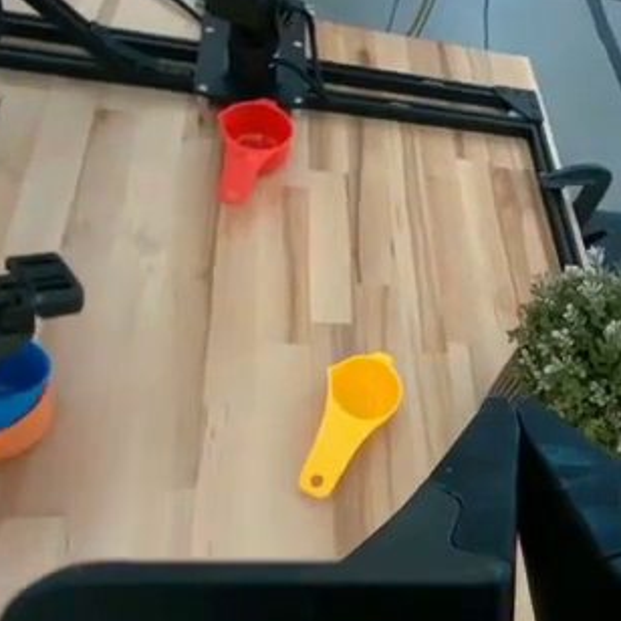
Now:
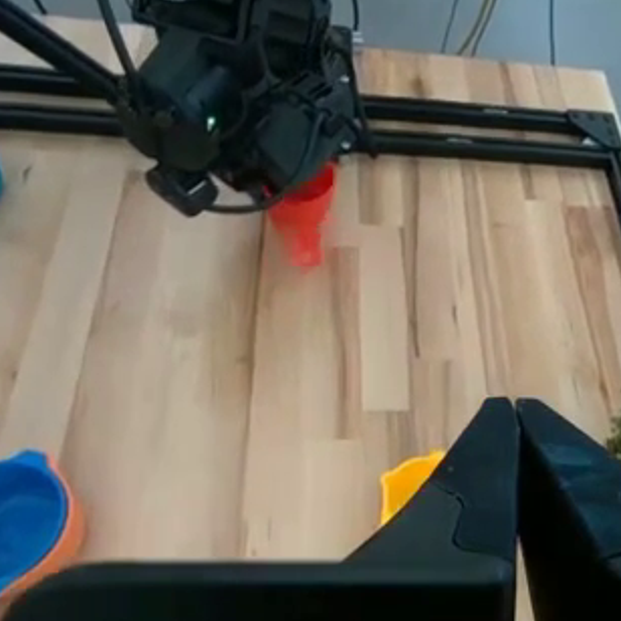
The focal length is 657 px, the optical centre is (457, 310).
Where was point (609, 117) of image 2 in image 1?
[532, 94]
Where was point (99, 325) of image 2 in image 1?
[71, 239]
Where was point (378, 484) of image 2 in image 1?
[324, 378]
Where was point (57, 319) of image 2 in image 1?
[31, 231]
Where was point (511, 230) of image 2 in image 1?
[443, 183]
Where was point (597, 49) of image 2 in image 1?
[529, 56]
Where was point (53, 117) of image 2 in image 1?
[24, 57]
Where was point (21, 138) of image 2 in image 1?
out of view
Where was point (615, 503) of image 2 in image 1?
on the gripper
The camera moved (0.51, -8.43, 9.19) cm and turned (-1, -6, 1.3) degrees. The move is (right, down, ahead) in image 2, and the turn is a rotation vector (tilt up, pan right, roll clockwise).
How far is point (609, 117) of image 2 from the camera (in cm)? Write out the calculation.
Match in image 1: (532, 94)
Lens distortion: small
Corrected for the turn = (532, 94) rotated by (1, 6, -1.3) degrees = (598, 75)
Shift in y = 75 - 117 = -42 px
Pixels from centre = 75 - 310 = -235 px
Depth = (focal length * move down - pixels from centre * move ahead) / shift = (657 * (-8.43) - (-235) * 9.19) / (-42) = (-5538.51 - (-2159.65)) / (-42) = -3378.86 / (-42) = 80.4 cm
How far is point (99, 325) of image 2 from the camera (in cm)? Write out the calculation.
Match in image 1: (71, 239)
Lens distortion: small
Corrected for the turn = (71, 239) rotated by (1, 6, -1.3) degrees = (156, 239)
Shift in y = 239 - 325 = -86 px
Pixels from centre = 239 - 310 = -71 px
Depth = (focal length * move down - pixels from centre * move ahead) / shift = (657 * (-8.43) - (-71) * 9.19) / (-86) = (-5538.51 - (-652.49)) / (-86) = -4886.02 / (-86) = 56.8 cm
